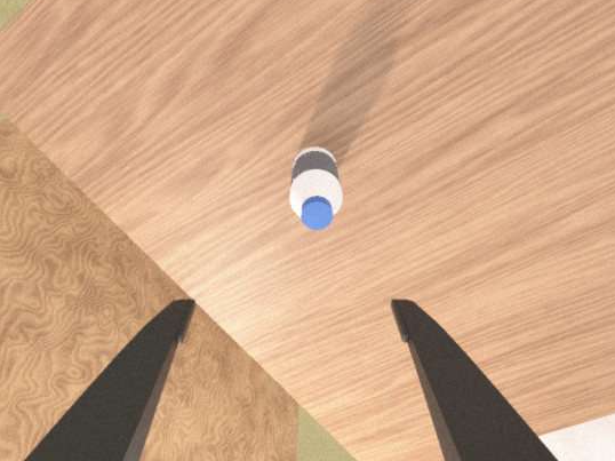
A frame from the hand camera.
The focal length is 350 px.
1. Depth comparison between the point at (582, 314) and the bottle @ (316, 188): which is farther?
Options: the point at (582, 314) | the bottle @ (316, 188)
the point at (582, 314)
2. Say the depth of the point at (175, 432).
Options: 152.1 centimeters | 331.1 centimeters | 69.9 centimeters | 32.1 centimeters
69.9 centimeters
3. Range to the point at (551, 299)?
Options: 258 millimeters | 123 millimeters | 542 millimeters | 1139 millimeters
542 millimeters
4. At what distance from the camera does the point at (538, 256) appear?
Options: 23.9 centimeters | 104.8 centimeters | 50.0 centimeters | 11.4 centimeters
50.0 centimeters
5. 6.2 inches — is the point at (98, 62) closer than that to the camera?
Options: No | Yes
No
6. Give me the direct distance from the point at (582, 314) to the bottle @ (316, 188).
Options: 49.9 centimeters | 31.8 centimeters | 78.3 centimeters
49.9 centimeters
